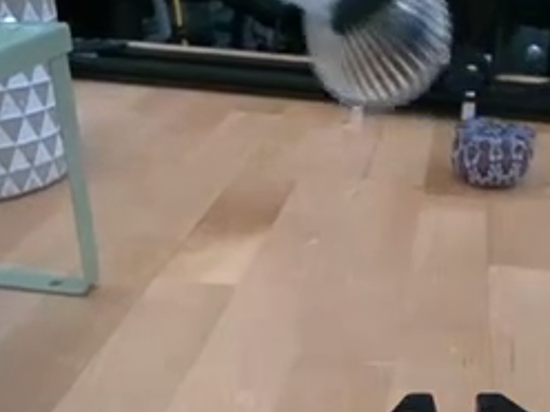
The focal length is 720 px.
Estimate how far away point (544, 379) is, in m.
0.357
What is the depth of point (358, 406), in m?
0.329
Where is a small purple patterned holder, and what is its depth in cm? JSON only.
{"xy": [493, 151], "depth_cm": 53.0}
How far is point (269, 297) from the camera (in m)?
0.404
